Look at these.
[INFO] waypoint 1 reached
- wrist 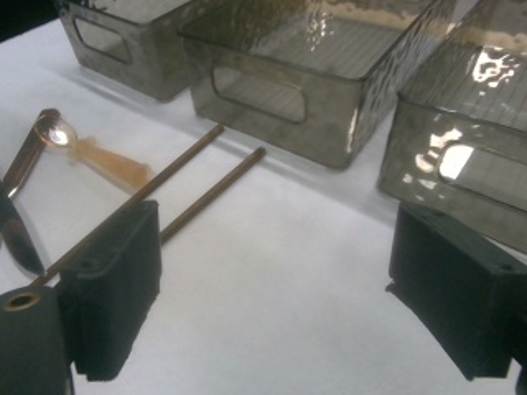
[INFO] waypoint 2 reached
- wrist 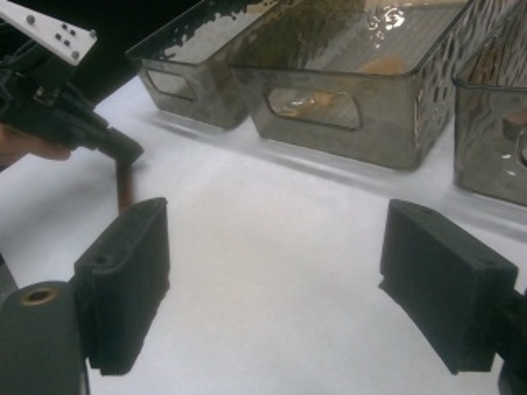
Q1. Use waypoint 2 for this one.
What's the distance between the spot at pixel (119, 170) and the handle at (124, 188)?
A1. approx 0.037m

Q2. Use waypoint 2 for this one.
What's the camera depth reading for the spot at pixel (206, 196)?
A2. It's about 0.306m away.

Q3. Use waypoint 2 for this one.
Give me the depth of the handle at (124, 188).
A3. 0.349m.

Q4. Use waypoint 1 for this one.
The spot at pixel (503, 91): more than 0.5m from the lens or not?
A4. nope

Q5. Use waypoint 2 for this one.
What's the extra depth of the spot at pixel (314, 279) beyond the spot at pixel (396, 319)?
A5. 0.032m.

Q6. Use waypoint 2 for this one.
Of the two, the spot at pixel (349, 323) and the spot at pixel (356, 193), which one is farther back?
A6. The spot at pixel (356, 193).

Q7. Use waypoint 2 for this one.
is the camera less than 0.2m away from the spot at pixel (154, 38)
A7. nope

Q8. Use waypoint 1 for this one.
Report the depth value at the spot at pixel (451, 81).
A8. The camera is 0.334m from the spot at pixel (451, 81).

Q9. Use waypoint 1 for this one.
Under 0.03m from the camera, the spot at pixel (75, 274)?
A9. nope

